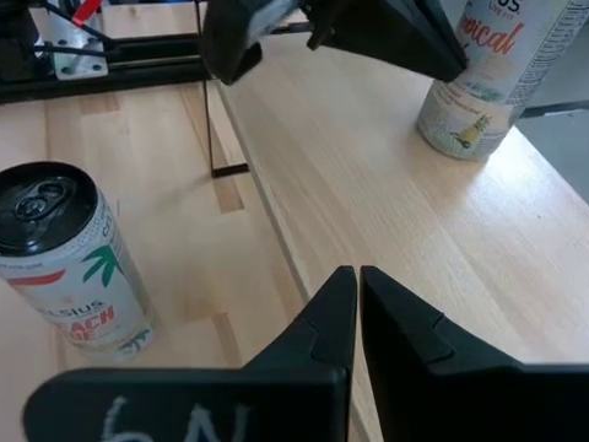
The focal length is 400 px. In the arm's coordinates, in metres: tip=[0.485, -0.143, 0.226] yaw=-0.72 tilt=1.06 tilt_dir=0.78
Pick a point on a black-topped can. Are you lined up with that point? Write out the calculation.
Black-topped can: pixel (38, 225)
Spot straight below the gripper: below the picture
Offset right in the picture ~ -0.134 m
Offset up in the picture ~ 0.056 m
Picture right, in the arm's axes = (cos(yaw), sin(yaw)) = (cos(-0.72), sin(-0.72)) = (0.752, -0.659)
Picture up, in the arm's axes = (-sin(yaw), cos(yaw)) = (0.659, 0.752)
Move = offset right * picture right + offset up * picture up = -0.134 * (0.752, -0.659) + 0.056 * (0.659, 0.752) = (-0.064, 0.130) m
New position = tip + move = (0.485, -0.143) + (-0.064, 0.130) = (0.421, -0.013) m
Distance to move = sqrt((-0.064)**2 + 0.130**2) = 0.145 m
Lined up (within 0.02 m)? 0.145 >= 0.02, so no
